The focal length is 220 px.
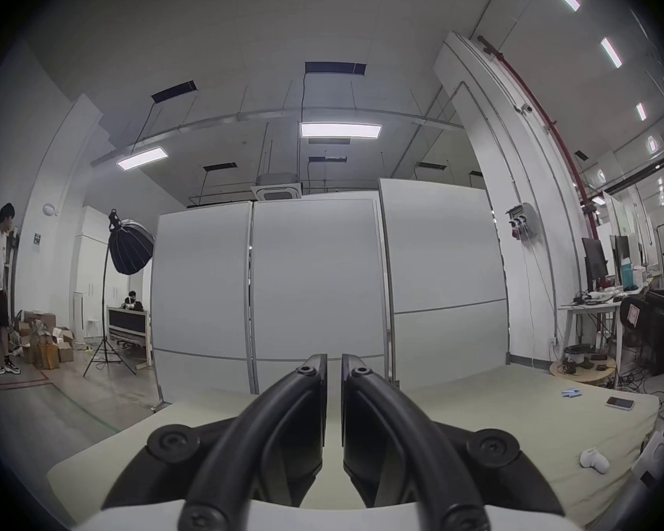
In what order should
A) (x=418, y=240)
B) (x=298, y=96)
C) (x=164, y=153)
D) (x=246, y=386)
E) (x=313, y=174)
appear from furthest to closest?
(x=313, y=174)
(x=298, y=96)
(x=164, y=153)
(x=418, y=240)
(x=246, y=386)

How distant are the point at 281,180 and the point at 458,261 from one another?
12.777 ft

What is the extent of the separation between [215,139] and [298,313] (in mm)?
6052

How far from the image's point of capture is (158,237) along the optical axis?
1.567 metres

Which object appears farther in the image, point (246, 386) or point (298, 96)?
point (298, 96)

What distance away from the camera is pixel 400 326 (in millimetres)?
1507

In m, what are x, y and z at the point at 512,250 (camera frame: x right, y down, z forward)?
(2.222, -0.176, 2.104)

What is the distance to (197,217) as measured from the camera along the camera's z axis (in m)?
1.611

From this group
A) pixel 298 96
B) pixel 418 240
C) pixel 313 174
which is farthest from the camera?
pixel 313 174

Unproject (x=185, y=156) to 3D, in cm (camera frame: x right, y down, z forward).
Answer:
(-465.9, -340.7, 537.9)

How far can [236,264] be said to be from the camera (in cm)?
155.8

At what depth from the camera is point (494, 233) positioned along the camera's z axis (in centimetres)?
171.4

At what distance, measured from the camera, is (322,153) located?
633.8 centimetres

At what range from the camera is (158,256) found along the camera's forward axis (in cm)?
153.7

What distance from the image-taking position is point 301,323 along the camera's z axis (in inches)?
59.30

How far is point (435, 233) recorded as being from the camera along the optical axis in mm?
1662

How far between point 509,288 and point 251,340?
291.4 cm

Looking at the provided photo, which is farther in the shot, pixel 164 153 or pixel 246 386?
pixel 164 153

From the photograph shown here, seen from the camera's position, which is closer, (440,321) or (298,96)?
(440,321)

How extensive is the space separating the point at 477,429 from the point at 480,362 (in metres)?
1.220

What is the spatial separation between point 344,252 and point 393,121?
526.1 centimetres

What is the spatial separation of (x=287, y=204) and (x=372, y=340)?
3.985ft

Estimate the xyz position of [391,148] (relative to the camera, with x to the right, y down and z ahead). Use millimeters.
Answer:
(1851, -3684, 6131)
